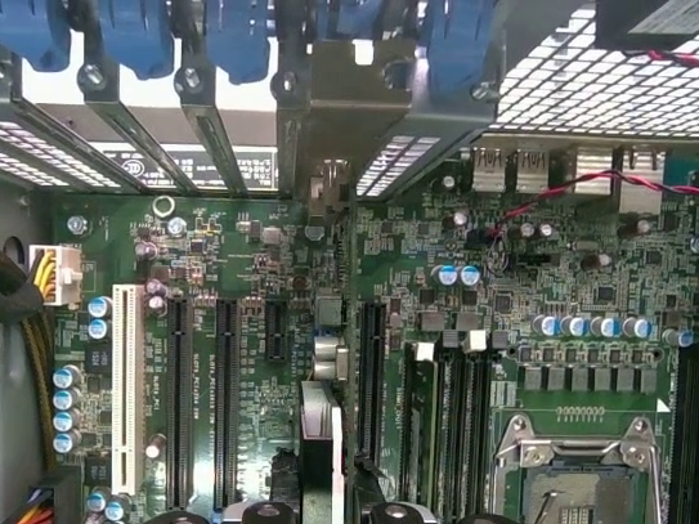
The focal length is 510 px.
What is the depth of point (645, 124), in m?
0.169
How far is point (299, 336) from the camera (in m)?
0.218
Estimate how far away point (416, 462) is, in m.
0.222
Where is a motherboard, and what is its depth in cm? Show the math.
Pixel: (496, 354)
Endpoints: (57, 347), (675, 387)
Size in the image = √((675 − 57)² + (387 − 347)²) = 619 px
Actual size ≈ 27.3 cm
Distance from the camera = focal length × actual size ÷ size in the image = 510 × 27.3 ÷ 619 = 22.5 cm
